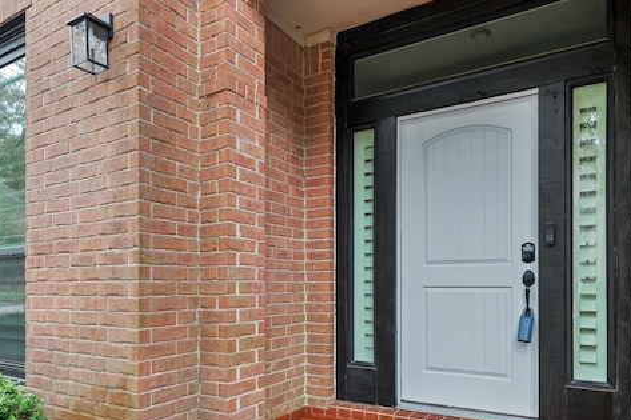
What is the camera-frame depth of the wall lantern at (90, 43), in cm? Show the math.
Opposite edges: (90, 13), (90, 73)
Physical size parallel to the image plane ≈ 28.5 cm
Size in pixels = 73 - 13 = 60 px
Focal length ≈ 450 px
Depth = focal length * physical size / size in pixels = 450 * 28.5 / 60 = 213.8 cm
